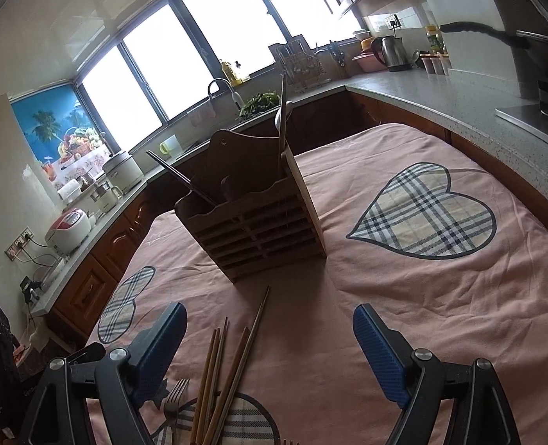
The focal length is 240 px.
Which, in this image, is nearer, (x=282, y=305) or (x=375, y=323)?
(x=375, y=323)

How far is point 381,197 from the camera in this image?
33.7 cm

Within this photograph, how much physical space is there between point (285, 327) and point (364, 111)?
1093 mm

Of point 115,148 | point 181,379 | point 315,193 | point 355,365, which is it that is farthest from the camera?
point 115,148

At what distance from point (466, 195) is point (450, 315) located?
180 millimetres

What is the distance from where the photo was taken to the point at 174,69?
1721 mm

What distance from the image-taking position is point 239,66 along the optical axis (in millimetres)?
1602

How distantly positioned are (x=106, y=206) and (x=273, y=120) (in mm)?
1255

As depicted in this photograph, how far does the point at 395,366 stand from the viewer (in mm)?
65

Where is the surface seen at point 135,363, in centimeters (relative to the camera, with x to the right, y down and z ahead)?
(-4.8, 4.8, 6.2)

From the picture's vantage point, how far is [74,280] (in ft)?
2.659

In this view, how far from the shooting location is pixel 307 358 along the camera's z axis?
7.68 inches

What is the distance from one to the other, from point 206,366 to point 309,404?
0.127m

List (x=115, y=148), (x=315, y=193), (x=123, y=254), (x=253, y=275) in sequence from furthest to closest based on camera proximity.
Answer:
(x=115, y=148), (x=123, y=254), (x=315, y=193), (x=253, y=275)

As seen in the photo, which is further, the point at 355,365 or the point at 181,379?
the point at 181,379

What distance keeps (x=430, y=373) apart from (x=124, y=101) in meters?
2.688

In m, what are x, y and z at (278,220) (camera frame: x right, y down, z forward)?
(0.005, -0.002, 0.273)

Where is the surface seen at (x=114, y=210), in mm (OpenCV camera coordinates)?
(-1019, -95, 1298)

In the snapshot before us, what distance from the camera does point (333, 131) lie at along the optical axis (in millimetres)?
1278

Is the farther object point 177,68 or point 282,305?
point 177,68

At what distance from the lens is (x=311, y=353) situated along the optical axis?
0.651 feet

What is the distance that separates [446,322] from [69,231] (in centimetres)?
153.5

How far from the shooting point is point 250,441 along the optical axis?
0.474 ft
